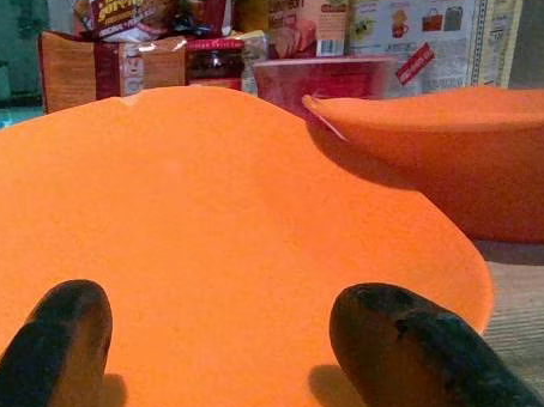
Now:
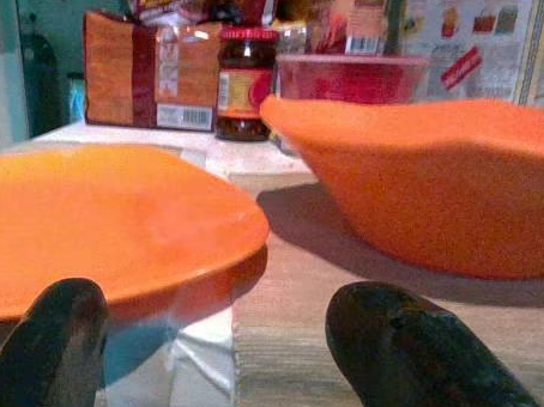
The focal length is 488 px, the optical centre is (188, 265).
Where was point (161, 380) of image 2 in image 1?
hidden
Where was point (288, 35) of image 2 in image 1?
[249, 43]
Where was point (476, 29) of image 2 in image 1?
[425, 28]
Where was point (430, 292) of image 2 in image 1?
[525, 257]
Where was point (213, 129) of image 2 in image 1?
hidden
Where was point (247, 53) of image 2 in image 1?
[216, 62]
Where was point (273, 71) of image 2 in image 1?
[241, 78]
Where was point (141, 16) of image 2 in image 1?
[101, 33]
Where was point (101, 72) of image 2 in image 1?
[62, 92]
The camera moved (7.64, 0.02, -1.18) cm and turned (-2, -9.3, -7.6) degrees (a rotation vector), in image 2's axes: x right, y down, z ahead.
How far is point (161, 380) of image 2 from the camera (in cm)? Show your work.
Match in image 1: hidden, so can't triangulate
Estimated depth ~ 17.4 cm
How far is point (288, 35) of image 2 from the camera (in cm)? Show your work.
Match in image 1: (249, 43)
Lens distortion: small
Without the rotation = (249, 43) rotated by (2, 9.3, 7.6) degrees = (366, 29)
Parallax in x = 366 - 288 = 78 px
Pixels from centre = 366 - 188 = 178 px
Depth = (focal length * move right - pixels from centre * move ahead) / parallax = (488 * 7.64 - 178 * (-1.18)) / 78 = (3728.32 - (-210.04)) / 78 = 3938.36 / 78 = 50.5 cm
